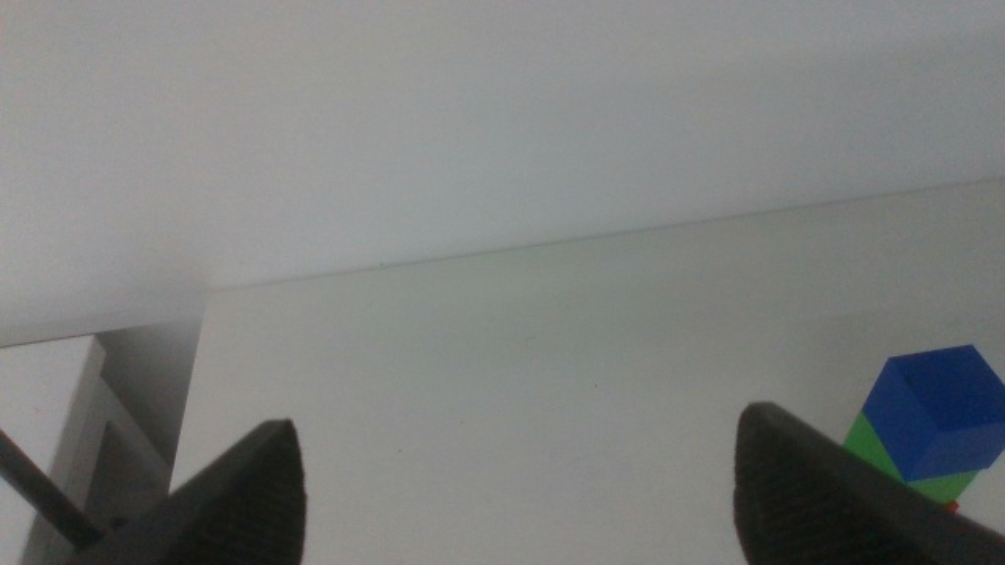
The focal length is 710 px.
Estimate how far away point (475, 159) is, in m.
0.619
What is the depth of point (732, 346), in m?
0.600
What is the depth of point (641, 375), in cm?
58.7
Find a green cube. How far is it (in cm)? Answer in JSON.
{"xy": [866, 443], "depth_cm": 43.9}
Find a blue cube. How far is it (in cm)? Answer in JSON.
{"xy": [939, 411], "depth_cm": 38.0}
